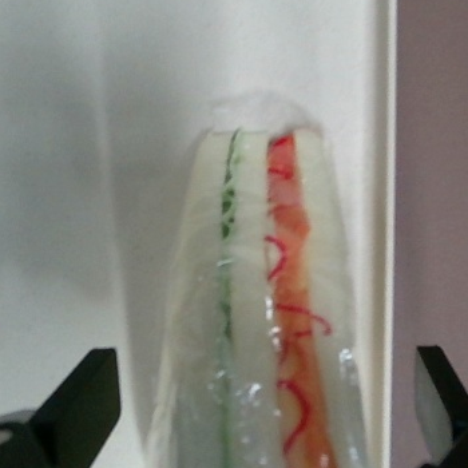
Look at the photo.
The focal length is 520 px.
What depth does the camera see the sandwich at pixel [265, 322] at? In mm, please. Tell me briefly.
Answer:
Maybe 137 millimeters.
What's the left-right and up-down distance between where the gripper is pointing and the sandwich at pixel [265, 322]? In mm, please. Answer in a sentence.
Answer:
It needs 0 millimeters left and 16 millimeters up.
